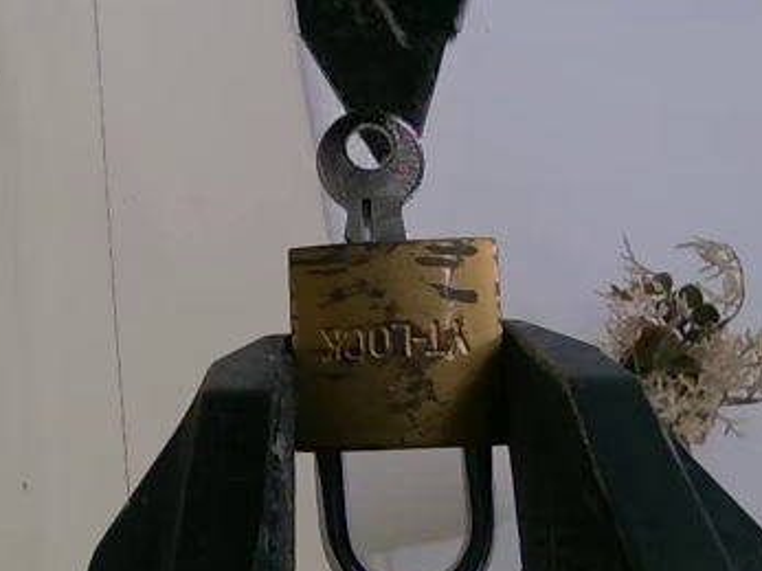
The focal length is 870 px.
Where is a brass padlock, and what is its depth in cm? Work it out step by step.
Position in the image: (396, 321)
Edges: (292, 347), (498, 342)
Span in the image = sqrt((498 - 292)^2 + (347 - 342)^2) = 206 px
Physical span: about 2.3 cm
Distance from the camera = focal length * physical span / span in the image = 870 * 2.3 / 206 = 9.7 cm
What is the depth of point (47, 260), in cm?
28.6
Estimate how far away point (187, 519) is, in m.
0.07
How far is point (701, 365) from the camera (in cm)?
57.7
